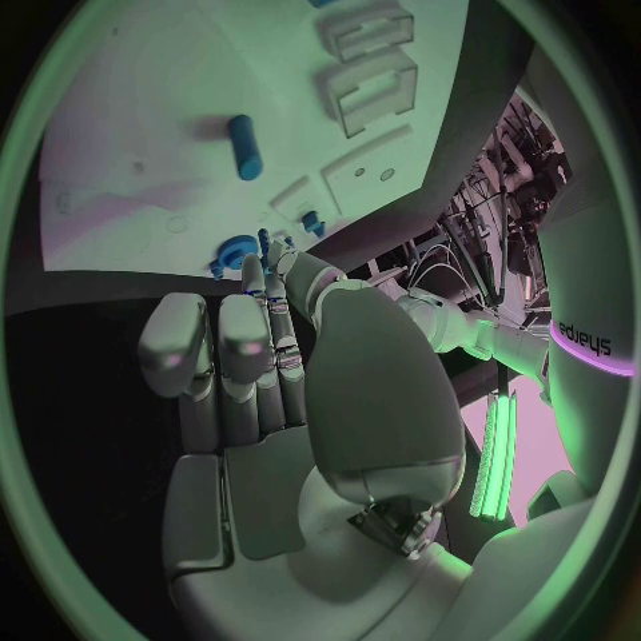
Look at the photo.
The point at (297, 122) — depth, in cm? The camera is 11.1 centimetres from the point at (297, 122).
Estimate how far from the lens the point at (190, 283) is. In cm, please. It's about 25.4 centimetres away.
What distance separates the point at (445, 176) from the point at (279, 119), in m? It's about 0.343 metres.
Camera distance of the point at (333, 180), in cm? About 18.8 centimetres.
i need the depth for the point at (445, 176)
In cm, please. Approximately 26.0 centimetres.
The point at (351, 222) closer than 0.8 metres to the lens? Yes.
